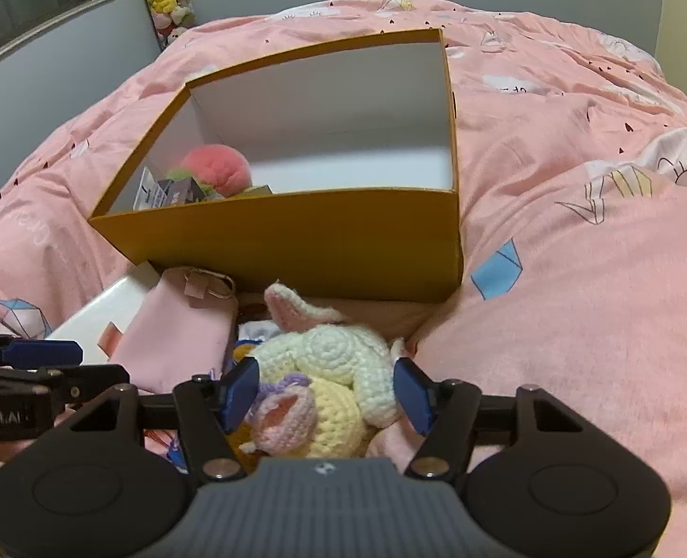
Pixel column 65, row 401 has a depth from the camera of 11.4 cm.
Pixel column 296, row 273 has a depth from the camera of 25.2 cm.
Pixel column 61, row 67 has a depth from the camera of 106.6 cm.
Pixel column 49, row 232 has a depth from the camera of 27.0 cm.
